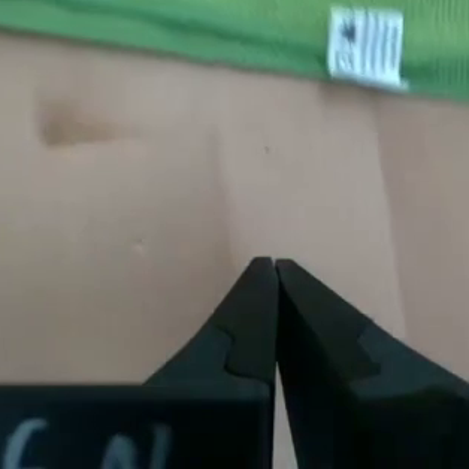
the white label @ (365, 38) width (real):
2.0 centimetres
